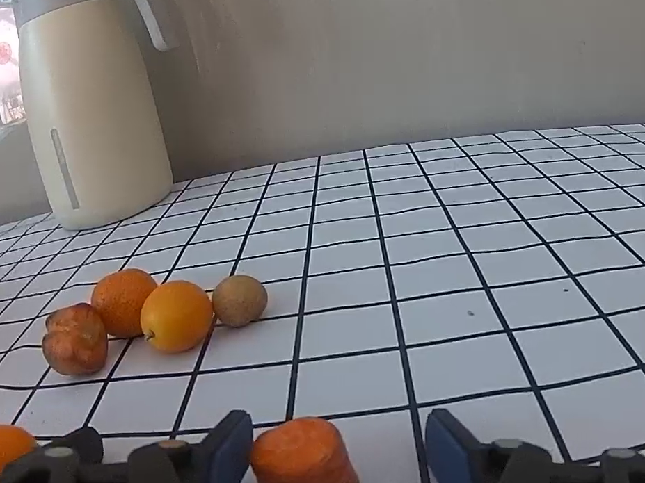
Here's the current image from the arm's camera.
I'm curious how wide the orange located at 179,315 is. I need it in centimetres. Maybe 3.6 cm.
Which one is farther, camera-wise: the cream thermos jug or the orange located at 179,315? The cream thermos jug is farther.
